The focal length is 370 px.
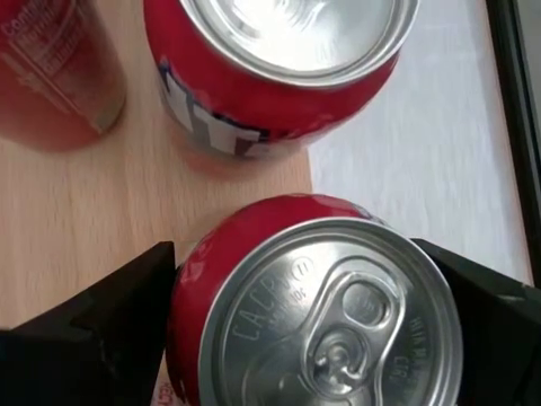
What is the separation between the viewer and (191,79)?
3.10 inches

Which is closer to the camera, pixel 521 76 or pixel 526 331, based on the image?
pixel 526 331

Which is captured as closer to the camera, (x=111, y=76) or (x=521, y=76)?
(x=111, y=76)

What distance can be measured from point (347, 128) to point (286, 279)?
322 millimetres

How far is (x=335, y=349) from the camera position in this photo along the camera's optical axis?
0.203 ft

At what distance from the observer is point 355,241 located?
0.215ft

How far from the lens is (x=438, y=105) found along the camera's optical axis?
389 millimetres

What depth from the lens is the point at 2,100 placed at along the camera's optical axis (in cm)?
10.1

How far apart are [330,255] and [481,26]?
0.459 meters

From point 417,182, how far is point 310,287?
1.137ft

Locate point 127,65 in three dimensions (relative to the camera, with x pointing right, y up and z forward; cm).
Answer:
(-7.2, 6.9, 18.1)

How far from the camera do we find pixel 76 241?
169mm

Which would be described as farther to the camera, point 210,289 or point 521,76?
point 521,76

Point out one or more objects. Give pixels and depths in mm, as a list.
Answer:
- red can (321, 310): 62 mm

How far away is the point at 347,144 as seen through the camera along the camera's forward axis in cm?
36.3

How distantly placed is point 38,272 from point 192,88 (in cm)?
13.6

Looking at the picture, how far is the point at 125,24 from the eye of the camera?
0.182 meters

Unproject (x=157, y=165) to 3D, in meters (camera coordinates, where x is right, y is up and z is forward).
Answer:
(-0.057, 0.019, 0.180)
